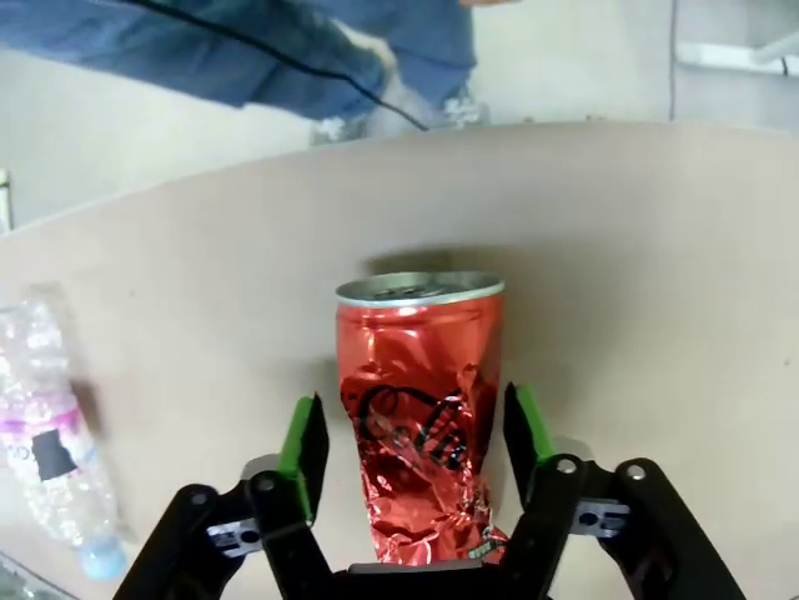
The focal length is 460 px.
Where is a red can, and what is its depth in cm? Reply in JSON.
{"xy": [420, 334], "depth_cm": 11.9}
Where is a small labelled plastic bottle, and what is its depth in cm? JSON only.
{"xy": [51, 450], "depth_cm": 17.6}
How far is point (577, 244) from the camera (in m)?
0.15
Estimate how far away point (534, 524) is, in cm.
8.3
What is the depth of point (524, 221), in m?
0.15
